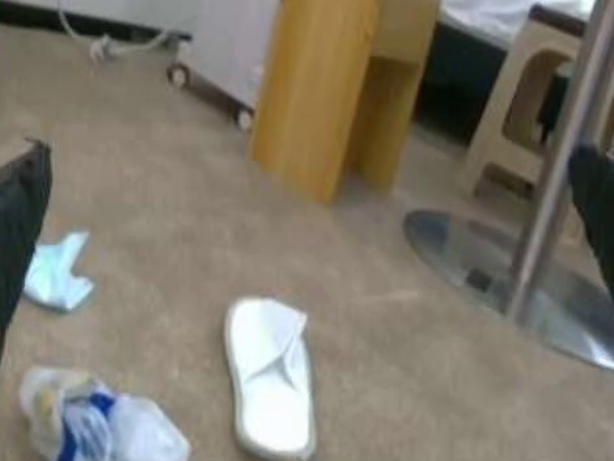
Operator: Who is nearer to the camera, the point at (532, 274) or the slippers at pixel (271, 377)? Use a full sentence.
Robot: Of the point at (532, 274) and the slippers at pixel (271, 377), nearest the camera position is the slippers at pixel (271, 377).
Operator: Taking 10 feet as the threshold, is the point at (580, 317) beyond it from the camera? Answer yes or no.
Robot: no
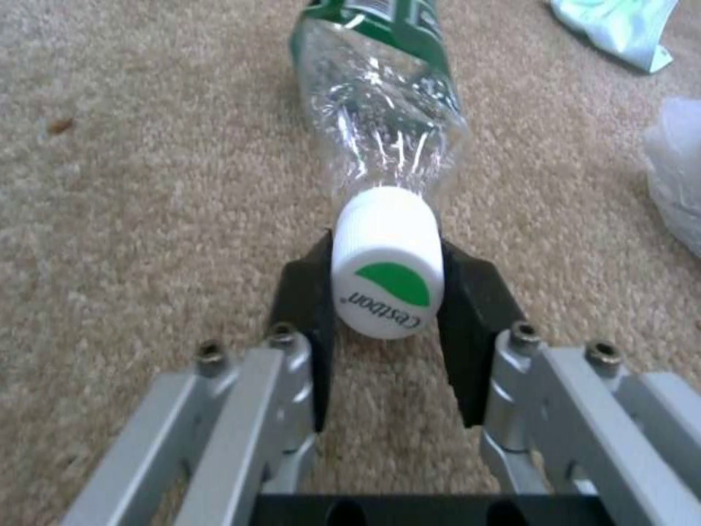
Operator: Who is nearer to the camera, the point at (363, 307) or the point at (263, 113)? Use a full sentence.
Robot: Of the point at (363, 307) and the point at (263, 113), nearest the camera position is the point at (363, 307).
Operator: Taking 0.18 feet as the threshold, is the white cap at pixel (386, 261) beyond it from the camera? Answer yes or no.
Robot: yes
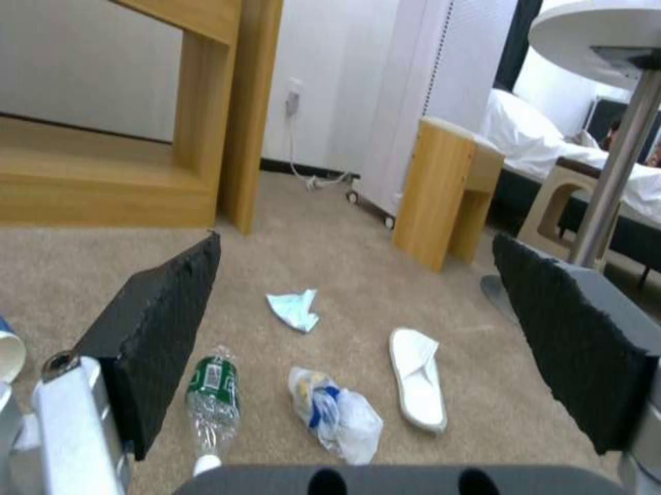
Operator: Who is nearer to the camera, the small bottle at pixel (213, 389) or the light-blue mask at pixel (295, 309)? Use a full sentence.
Robot: Of the small bottle at pixel (213, 389) and the light-blue mask at pixel (295, 309), nearest the camera position is the small bottle.
Operator: Taking 3 feet as the threshold, is the crumpled wrapper at pixel (334, 413) beyond it from the camera? Answer yes or no.
Robot: no
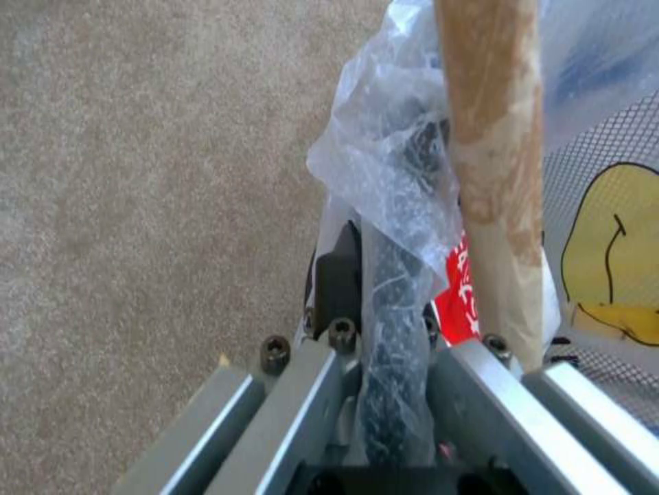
Operator: Who is nearer to the camera, the point at (145, 354) or the point at (208, 234)? Use a full sentence.
Robot: Of the point at (145, 354) and the point at (208, 234), nearest the camera position is the point at (145, 354).
Operator: Taking 3 feet as the threshold, is the point at (134, 61) beyond it from the camera? Answer yes or no.
Robot: no
